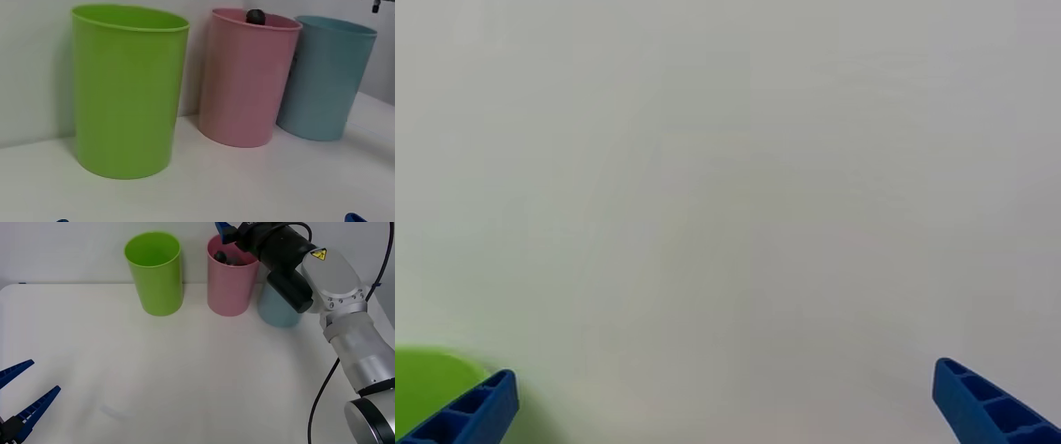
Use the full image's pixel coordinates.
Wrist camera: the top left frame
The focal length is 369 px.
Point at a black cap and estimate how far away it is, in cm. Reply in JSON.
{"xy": [256, 15], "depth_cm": 58.5}
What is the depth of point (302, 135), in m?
0.700
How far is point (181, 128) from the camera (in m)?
0.667
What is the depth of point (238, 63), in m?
0.563
